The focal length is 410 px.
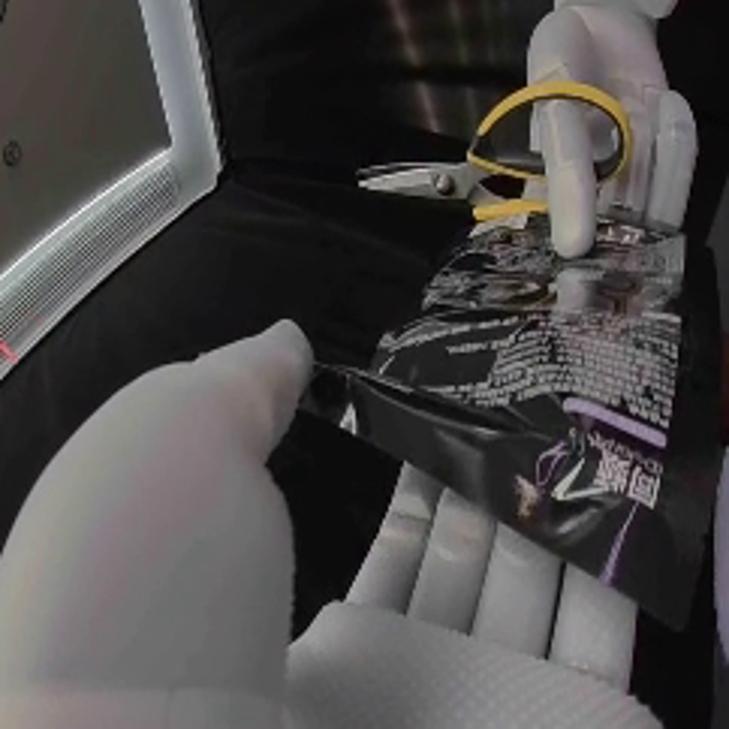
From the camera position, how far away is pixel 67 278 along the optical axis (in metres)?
1.174

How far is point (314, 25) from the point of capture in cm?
119.5

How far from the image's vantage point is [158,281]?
4.136 ft

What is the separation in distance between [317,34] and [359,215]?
0.521 metres

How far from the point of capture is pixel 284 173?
5.176 feet

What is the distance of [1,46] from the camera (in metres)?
0.757

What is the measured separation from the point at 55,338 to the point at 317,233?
94.6 centimetres

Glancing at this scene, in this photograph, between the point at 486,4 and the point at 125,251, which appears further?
the point at 125,251

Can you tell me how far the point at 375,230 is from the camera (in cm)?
134.3

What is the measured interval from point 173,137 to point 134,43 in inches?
13.16

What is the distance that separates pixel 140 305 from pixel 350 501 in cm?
90.2

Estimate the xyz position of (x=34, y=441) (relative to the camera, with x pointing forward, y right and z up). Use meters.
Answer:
(0.852, -0.879, -0.150)

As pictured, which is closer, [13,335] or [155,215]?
[13,335]

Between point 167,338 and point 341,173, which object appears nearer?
point 167,338

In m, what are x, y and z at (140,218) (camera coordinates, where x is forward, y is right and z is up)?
(1.381, -0.846, 0.469)

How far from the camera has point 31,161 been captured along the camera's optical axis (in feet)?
3.150

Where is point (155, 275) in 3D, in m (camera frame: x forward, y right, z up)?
(1.284, -0.718, 0.261)

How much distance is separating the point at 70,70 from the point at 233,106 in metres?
0.651

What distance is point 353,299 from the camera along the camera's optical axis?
3.705 ft

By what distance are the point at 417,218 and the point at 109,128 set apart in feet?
3.618

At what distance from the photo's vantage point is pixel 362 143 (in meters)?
1.388
